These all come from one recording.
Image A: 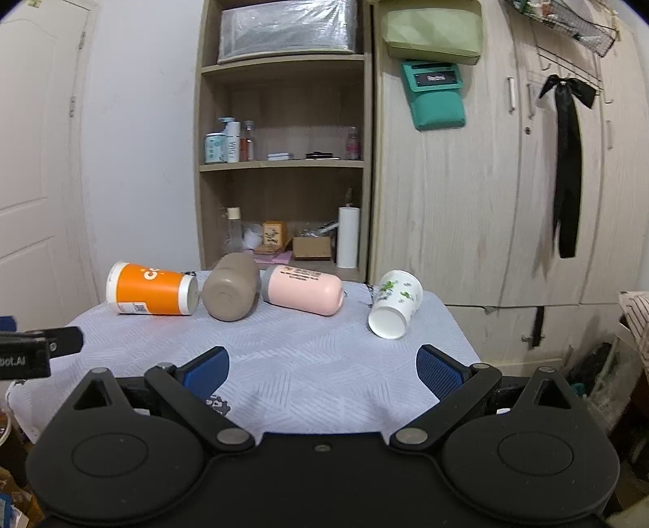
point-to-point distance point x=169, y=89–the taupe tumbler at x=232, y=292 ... 118.9 centimeters
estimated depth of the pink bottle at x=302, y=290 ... 43.7 centimeters
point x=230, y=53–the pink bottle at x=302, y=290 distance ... 71.6 centimeters
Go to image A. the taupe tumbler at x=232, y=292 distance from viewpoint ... 40.0 centimeters
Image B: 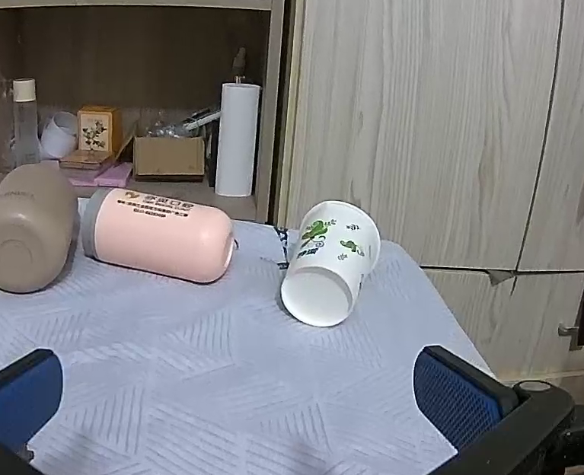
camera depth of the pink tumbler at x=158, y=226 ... 43.1 centimeters
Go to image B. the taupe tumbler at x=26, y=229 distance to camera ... 37.5 centimeters
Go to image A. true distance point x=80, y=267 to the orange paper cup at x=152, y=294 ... 128.4 centimeters
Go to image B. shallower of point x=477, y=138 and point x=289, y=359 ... point x=289, y=359
